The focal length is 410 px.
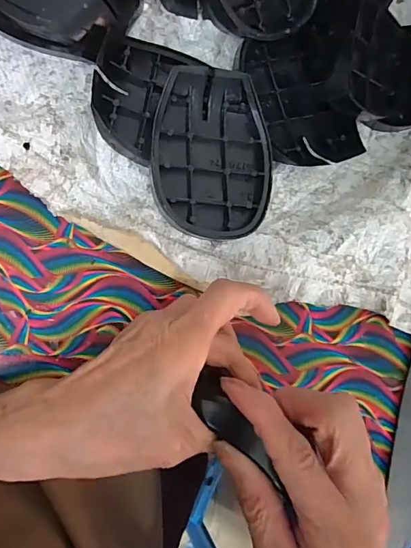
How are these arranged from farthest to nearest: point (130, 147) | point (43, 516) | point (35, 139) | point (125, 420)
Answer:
point (43, 516) → point (130, 147) → point (35, 139) → point (125, 420)

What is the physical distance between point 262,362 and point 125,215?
0.502 feet

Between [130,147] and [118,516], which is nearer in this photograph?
[130,147]

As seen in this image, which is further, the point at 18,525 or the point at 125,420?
the point at 18,525

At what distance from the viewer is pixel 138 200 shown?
0.309 metres

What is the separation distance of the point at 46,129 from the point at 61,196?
0.051 meters

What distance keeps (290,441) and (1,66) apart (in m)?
0.315

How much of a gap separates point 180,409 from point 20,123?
22.1 cm

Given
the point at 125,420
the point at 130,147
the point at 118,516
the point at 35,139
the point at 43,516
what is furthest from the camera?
the point at 118,516

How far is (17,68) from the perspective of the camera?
0.285 m

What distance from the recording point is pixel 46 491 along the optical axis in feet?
1.174

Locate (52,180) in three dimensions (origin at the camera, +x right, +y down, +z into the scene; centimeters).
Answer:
(-11.4, -7.0, 28.8)

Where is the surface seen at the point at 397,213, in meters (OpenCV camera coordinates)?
(0.147, -0.050, 0.335)

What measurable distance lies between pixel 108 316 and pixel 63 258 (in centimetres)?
5.4

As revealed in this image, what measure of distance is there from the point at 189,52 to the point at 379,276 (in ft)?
0.771

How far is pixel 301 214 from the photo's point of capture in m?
0.331

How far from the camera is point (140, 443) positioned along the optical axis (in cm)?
21.5

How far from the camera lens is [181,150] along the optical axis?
304 mm

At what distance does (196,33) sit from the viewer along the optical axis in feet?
1.039

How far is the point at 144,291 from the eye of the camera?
0.312m

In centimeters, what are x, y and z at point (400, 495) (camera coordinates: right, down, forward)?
(14.7, 16.5, 37.2)

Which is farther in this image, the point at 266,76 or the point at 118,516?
the point at 118,516

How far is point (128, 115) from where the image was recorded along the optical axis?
29.8cm
